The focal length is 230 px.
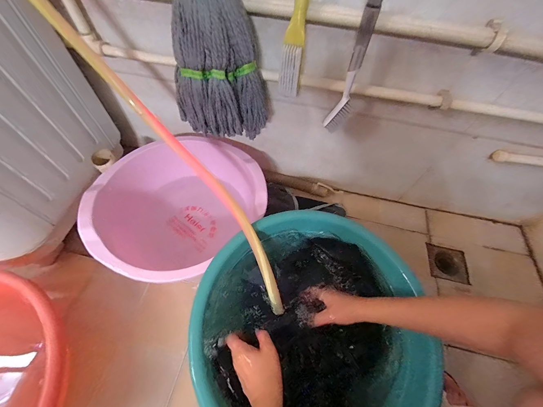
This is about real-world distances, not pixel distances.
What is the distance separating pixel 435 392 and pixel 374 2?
616 mm

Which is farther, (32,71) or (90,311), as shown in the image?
(90,311)

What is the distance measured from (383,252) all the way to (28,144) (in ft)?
2.418

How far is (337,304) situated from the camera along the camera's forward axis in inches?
18.01

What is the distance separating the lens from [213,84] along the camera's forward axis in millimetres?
409

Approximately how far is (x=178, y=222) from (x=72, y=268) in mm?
301

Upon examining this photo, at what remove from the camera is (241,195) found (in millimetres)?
699

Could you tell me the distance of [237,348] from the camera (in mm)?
391

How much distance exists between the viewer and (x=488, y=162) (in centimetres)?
58.9

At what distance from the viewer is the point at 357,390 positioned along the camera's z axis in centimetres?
39.2

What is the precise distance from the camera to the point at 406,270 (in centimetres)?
47.1

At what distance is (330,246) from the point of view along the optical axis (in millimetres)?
525

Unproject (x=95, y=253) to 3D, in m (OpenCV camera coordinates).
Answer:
(-0.347, 0.100, 0.457)

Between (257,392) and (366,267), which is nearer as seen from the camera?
(257,392)

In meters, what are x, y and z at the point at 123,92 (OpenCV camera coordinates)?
(-0.268, -0.201, 0.419)

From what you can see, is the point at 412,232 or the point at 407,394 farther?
the point at 412,232

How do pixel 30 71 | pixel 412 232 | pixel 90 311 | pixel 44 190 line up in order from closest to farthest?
pixel 30 71 → pixel 44 190 → pixel 90 311 → pixel 412 232

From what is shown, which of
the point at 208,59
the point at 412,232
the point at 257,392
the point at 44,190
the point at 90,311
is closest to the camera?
the point at 257,392

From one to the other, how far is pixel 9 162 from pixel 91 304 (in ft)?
1.235

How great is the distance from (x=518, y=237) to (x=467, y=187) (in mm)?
259

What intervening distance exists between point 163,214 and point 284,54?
52.0cm

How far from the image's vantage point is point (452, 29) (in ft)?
1.197

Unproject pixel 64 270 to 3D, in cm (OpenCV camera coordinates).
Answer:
(-55.2, 17.8, 61.7)
